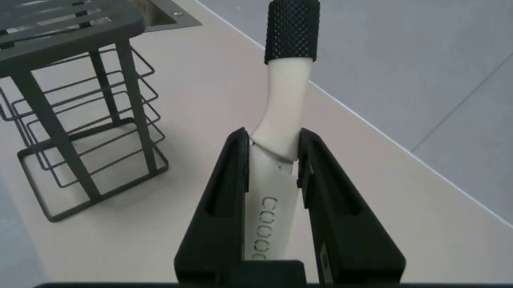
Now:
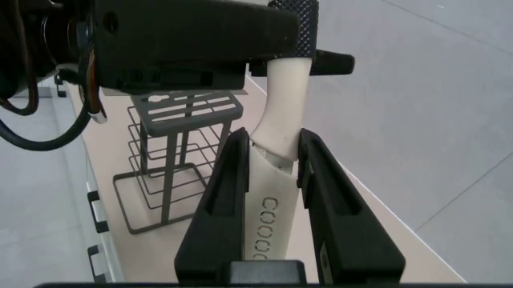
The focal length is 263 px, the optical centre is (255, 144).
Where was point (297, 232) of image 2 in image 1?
hidden
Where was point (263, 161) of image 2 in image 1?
moved
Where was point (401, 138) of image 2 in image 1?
[389, 44]
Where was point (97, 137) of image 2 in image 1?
out of view
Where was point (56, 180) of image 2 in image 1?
hidden
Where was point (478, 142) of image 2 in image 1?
[485, 30]
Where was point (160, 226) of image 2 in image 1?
[91, 205]
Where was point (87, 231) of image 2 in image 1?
hidden
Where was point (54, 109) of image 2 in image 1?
out of view
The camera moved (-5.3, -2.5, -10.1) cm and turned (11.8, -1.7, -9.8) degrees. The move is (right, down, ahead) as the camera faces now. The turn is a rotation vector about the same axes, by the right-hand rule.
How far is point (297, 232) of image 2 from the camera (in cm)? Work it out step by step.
Match in image 1: hidden, so can't triangulate
Depth by eye ≈ 46.8 cm
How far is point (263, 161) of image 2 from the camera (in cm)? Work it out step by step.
Match in image 1: it moved, so can't triangulate
Depth by eye ≈ 11.4 cm
